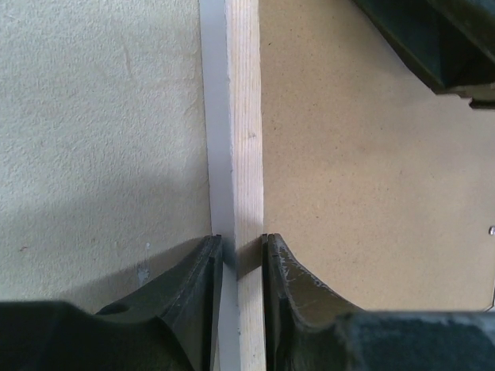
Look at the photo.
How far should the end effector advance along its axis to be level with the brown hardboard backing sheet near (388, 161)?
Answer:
Around 7.8 cm
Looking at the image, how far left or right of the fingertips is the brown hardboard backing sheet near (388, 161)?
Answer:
9.0 cm right
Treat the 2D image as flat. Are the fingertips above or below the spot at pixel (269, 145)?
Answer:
Below
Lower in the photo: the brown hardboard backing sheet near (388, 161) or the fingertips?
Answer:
The fingertips
